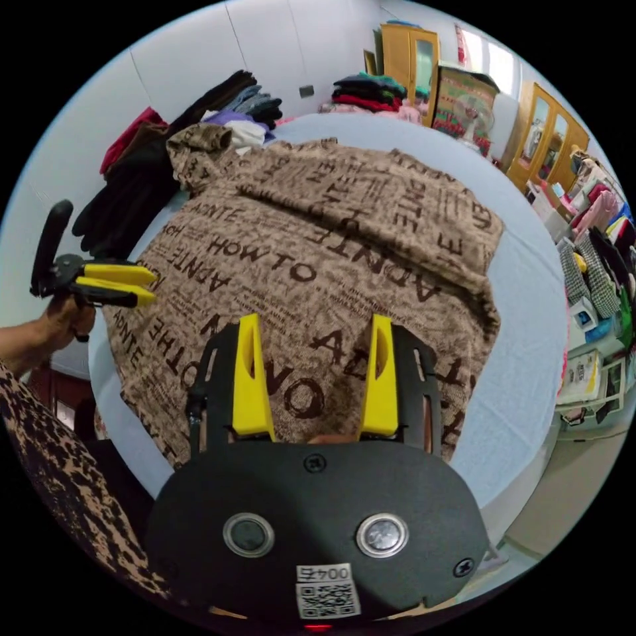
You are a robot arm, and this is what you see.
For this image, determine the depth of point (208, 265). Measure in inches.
approx. 8.8 in

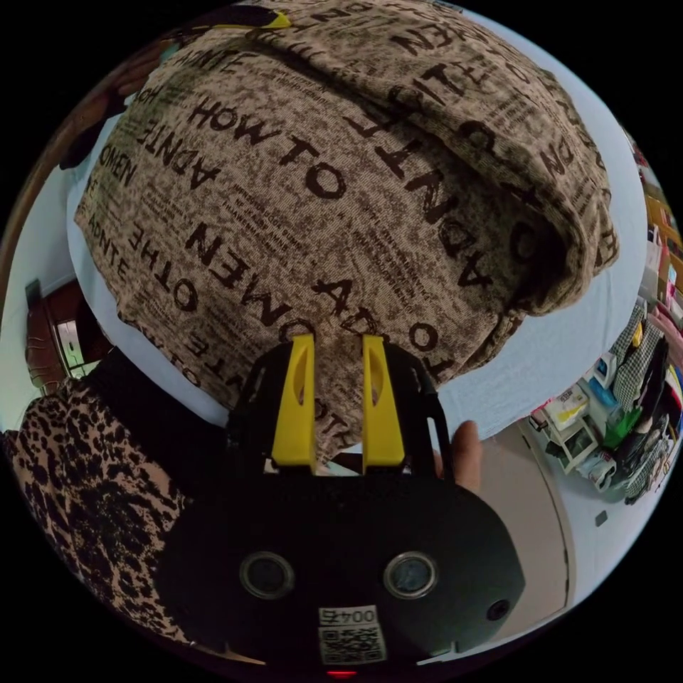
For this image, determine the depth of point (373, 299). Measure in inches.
approx. 6.2 in

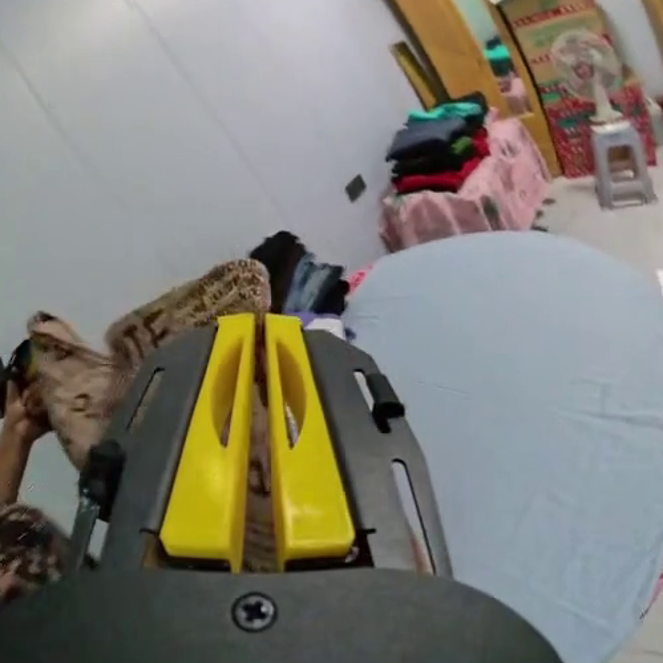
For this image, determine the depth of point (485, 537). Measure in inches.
approx. 19.2 in

